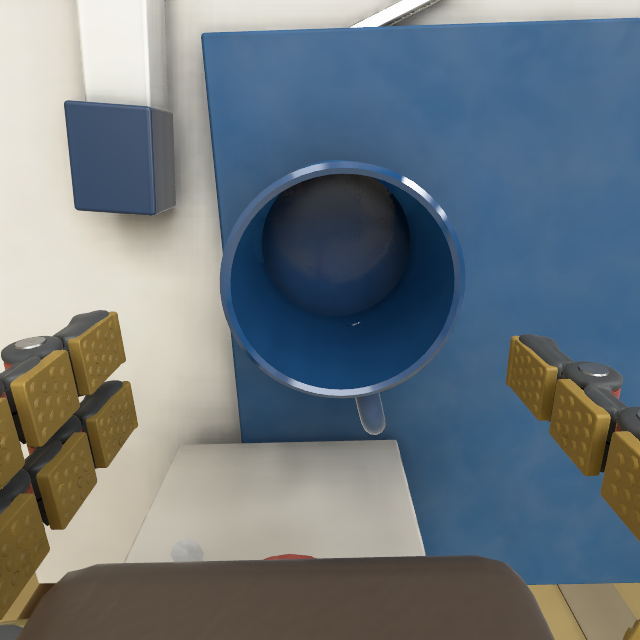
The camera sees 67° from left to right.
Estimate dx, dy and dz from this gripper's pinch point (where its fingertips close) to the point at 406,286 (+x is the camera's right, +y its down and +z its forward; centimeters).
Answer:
(4.6, -3.3, 8.1)

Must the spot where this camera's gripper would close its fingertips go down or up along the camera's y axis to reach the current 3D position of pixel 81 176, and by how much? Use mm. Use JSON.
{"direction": "up", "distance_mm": 84}

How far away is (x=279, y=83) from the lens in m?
0.238

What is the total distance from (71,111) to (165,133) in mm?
43

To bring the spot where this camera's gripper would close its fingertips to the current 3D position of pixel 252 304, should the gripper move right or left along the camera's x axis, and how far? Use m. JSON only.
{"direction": "left", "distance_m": 0.029}

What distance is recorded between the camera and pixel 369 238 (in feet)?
0.846

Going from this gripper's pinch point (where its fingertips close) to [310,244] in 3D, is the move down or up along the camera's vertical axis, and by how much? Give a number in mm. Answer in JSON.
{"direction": "up", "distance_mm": 56}

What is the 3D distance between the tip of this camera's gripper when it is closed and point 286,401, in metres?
0.137

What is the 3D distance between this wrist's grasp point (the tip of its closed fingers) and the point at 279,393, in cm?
13.4

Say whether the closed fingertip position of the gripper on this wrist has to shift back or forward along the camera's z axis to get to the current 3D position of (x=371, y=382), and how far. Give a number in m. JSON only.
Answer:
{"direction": "forward", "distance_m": 0.028}

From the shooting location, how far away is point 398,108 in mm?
241

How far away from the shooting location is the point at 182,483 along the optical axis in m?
0.272

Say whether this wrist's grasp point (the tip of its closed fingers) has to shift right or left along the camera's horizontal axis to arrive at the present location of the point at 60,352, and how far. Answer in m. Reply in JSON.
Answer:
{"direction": "left", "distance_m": 0.069}

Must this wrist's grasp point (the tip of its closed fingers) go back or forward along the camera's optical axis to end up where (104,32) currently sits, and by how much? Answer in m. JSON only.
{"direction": "forward", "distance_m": 0.052}

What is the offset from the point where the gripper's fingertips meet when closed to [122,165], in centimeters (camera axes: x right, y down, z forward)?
(-9.3, -8.9, 6.0)

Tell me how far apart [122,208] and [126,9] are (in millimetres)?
88

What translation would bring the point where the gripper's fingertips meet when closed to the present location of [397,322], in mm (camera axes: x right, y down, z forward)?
(38, -14, 63)

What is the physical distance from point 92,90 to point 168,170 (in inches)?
1.90

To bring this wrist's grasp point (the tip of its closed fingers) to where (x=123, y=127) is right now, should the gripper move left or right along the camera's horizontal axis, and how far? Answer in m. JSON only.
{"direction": "left", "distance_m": 0.090}

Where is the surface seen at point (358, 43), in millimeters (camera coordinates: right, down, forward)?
(19, -133, 232)
